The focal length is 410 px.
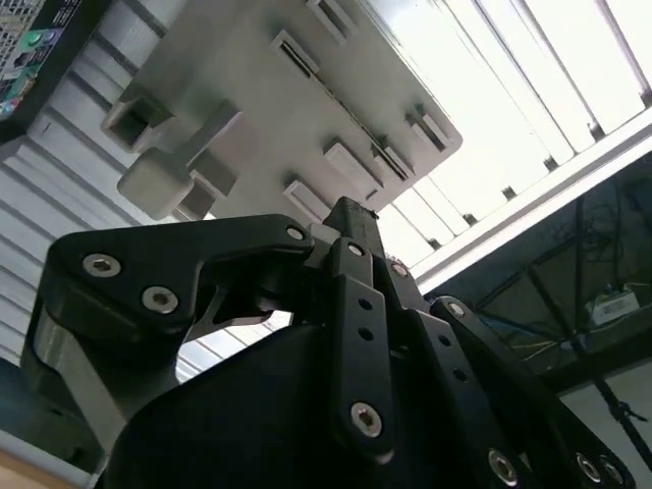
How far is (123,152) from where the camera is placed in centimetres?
34.8

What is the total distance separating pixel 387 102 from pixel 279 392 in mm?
278

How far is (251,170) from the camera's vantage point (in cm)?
34.4

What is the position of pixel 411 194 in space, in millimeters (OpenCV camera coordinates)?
(77, -42, 358)

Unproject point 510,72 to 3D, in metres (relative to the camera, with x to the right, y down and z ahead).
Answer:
(0.141, -0.127, 0.302)

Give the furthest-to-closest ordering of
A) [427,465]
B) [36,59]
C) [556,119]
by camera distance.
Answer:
[556,119] > [36,59] > [427,465]

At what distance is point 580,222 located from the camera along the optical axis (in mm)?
1218

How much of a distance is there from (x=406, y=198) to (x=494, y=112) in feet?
0.322

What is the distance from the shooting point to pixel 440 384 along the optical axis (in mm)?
81

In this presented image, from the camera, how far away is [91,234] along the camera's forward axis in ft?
0.264

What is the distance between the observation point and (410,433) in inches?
2.93

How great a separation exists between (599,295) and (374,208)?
138.6 centimetres

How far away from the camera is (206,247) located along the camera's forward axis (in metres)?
0.094

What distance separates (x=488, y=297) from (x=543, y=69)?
1.192 metres

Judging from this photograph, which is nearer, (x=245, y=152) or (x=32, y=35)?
(x=32, y=35)

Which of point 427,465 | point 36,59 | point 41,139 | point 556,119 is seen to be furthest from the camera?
point 41,139

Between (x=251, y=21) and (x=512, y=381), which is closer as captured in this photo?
(x=512, y=381)

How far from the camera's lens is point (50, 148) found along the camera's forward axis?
0.349 m

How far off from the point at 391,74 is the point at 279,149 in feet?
0.344

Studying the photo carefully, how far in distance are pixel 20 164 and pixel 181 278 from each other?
376 millimetres

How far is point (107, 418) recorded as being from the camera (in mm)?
67

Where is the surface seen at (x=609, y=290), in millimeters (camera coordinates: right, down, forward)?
(982, 170, 1375)

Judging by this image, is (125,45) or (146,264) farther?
(125,45)
